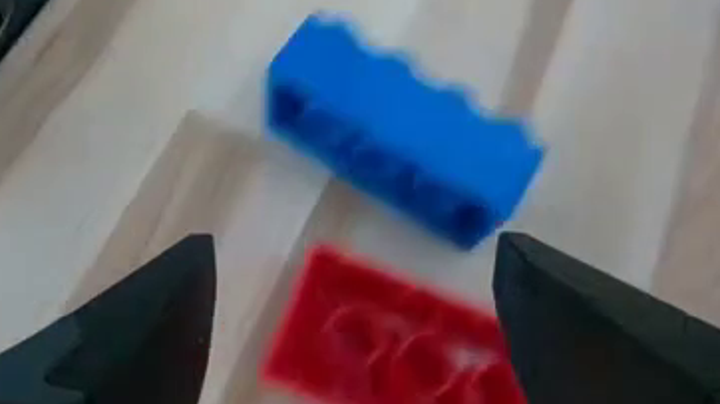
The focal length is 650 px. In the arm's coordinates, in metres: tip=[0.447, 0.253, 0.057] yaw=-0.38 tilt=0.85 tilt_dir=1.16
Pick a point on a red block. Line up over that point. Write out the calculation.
Red block: at (408, 375)
Spot straight below the gripper: (339, 307)
Error right in the picture ≈ 0.015 m
Error up in the picture ≈ -0.013 m
Picture right, in the arm's axes = (cos(yaw), sin(yaw)) = (cos(-0.38), sin(-0.38)) = (0.929, -0.371)
Picture up, in the arm's axes = (-sin(yaw), cos(yaw)) = (0.371, 0.929)
Move = error right × picture right + error up × picture up = 0.015 × (0.929, -0.371) + (-0.013) × (0.371, 0.929) = (0.009, -0.018) m
Target = tip + move = (0.447, 0.253) + (0.009, -0.018) = (0.456, 0.235) m
Distance to move = √(0.009² + (-0.018)²) = 0.02012 m
Already lined up (within 0.02 m)? 0.02012 ≥ 0.02, so no
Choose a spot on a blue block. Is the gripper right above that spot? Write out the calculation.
Blue block: at (404, 158)
Spot straight below the gripper: (339, 307)
Error right in the picture ≈ 0.014 m
Error up in the picture ≈ 0.032 m
Picture right, in the arm's axes = (cos(yaw), sin(yaw)) = (cos(-0.38), sin(-0.38)) = (0.929, -0.371)
Picture up, in the arm's axes = (-sin(yaw), cos(yaw)) = (0.371, 0.929)
Move = error right × picture right + error up × picture up = 0.014 × (0.929, -0.371) + 0.032 × (0.371, 0.929) = (0.025, 0.025) m
Target = tip + move = (0.447, 0.253) + (0.025, 0.025) = (0.472, 0.278) m
Distance to move = √(0.025² + 0.025²) = 0.035 m
Lined up (within 0.02 m)? 0.035 ≥ 0.02, so no
